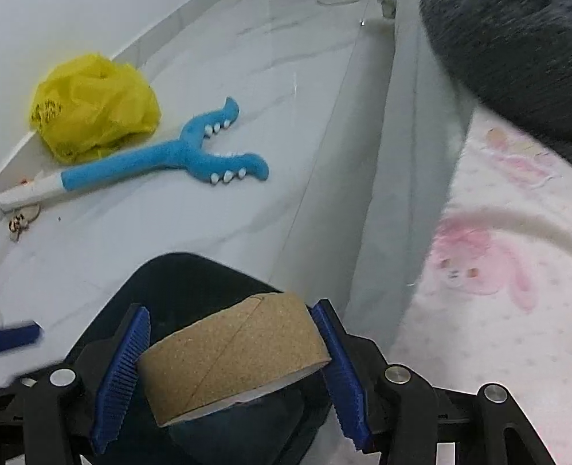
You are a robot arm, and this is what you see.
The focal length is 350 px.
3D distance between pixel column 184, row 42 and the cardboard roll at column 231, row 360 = 1.346 m
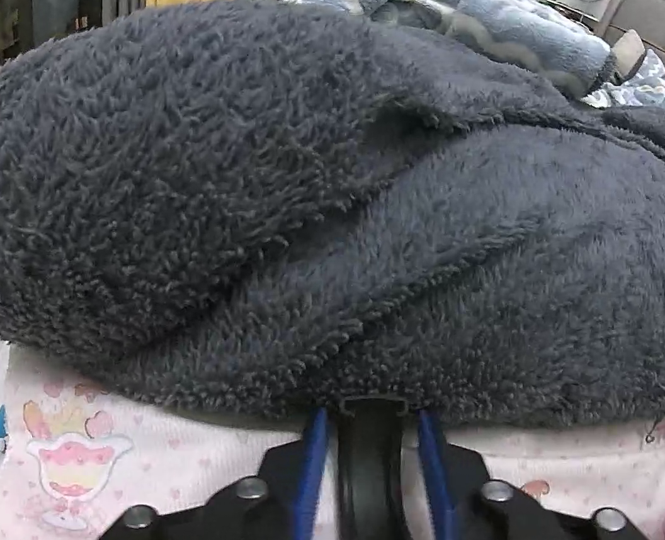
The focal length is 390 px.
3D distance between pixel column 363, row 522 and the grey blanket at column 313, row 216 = 0.086 m
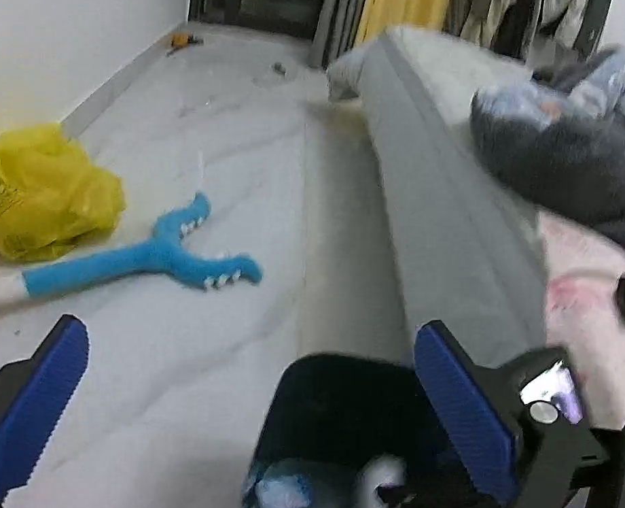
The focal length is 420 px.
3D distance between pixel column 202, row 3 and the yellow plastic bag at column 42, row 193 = 1.878 m
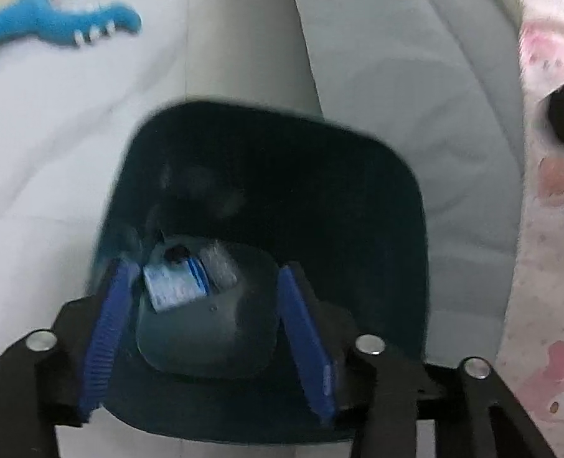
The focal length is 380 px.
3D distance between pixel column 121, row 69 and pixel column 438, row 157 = 0.510 m
